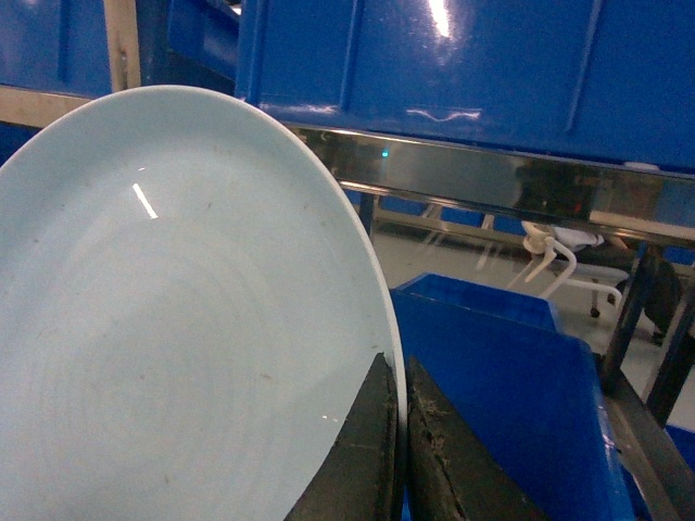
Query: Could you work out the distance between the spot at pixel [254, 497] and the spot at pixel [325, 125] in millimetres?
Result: 347
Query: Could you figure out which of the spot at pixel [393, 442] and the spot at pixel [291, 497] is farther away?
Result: spot at pixel [291, 497]
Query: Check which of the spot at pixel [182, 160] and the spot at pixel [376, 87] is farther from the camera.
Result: spot at pixel [376, 87]
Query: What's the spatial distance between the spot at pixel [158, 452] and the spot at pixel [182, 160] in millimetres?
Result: 88
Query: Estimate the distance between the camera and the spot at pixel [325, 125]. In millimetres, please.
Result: 399
